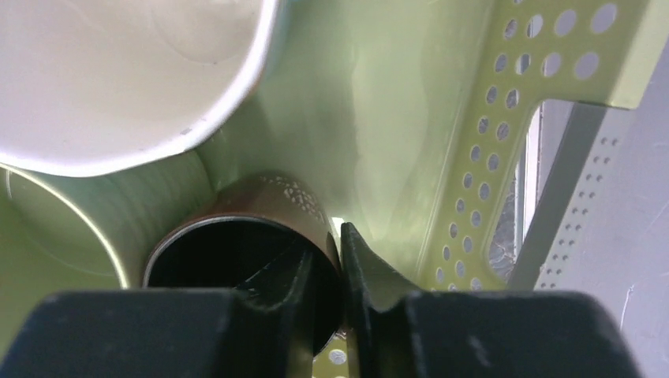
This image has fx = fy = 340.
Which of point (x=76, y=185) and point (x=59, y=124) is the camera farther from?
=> point (x=76, y=185)
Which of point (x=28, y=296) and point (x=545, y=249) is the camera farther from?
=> point (x=28, y=296)
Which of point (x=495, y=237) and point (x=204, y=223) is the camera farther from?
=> point (x=495, y=237)
